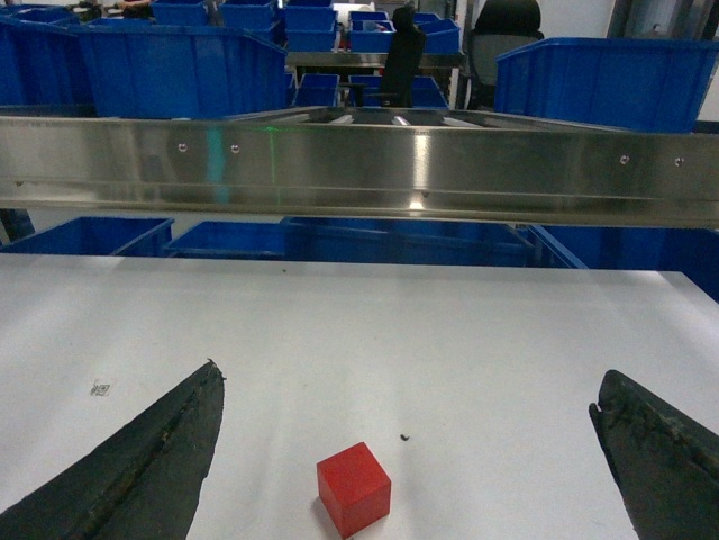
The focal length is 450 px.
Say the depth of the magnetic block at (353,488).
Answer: ~27.0 centimetres
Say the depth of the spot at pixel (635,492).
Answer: ~8.6 centimetres
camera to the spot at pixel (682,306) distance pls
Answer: ~51.9 centimetres
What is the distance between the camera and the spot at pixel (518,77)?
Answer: ~109.0 centimetres
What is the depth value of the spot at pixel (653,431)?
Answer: ~8.1 centimetres
